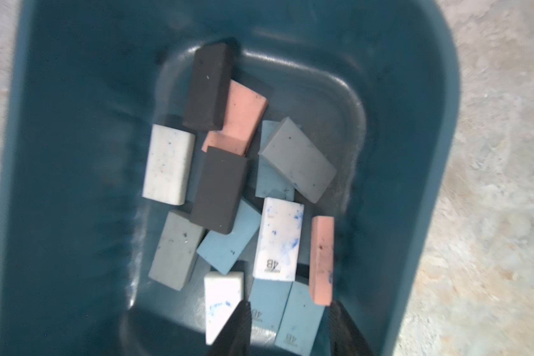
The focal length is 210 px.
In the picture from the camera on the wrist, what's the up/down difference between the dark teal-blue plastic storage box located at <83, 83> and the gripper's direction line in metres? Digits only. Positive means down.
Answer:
-0.085
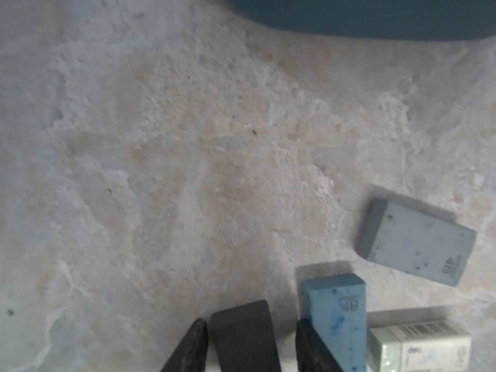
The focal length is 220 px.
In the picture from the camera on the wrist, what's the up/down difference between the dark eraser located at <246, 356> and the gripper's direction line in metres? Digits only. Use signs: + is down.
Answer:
0.006
